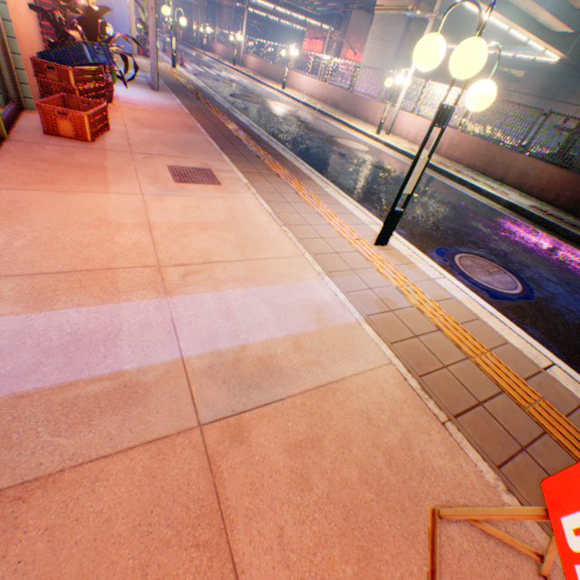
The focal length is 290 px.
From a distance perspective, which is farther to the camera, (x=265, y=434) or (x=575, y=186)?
(x=575, y=186)

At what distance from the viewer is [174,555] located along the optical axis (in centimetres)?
120

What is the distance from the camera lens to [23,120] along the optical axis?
451 cm

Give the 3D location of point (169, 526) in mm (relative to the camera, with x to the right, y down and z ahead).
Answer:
(-526, 1031, 1262)

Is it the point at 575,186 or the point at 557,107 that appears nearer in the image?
the point at 575,186

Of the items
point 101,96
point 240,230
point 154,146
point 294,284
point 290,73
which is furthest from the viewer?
point 290,73

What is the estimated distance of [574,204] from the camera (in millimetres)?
8555

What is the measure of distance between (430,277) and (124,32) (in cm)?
1780

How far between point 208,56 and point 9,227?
36.9 m

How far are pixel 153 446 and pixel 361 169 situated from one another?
8177 mm

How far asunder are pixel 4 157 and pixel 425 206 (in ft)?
24.1

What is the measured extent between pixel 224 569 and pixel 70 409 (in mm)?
1084

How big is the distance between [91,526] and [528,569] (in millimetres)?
2077

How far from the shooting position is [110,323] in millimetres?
2000

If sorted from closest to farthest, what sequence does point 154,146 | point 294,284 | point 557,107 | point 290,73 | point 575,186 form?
point 294,284 < point 154,146 < point 575,186 < point 290,73 < point 557,107

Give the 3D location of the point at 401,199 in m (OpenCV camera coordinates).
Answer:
(2.59, -2.08, 6.70)

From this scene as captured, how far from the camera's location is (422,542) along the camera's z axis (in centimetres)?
143

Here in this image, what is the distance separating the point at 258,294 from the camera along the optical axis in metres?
2.59

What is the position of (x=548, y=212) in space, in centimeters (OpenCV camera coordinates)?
(751, -225, 842)

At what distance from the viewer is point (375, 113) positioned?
14562 millimetres

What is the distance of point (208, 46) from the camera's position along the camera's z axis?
117ft

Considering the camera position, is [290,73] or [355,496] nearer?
[355,496]

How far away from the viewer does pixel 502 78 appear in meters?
47.3
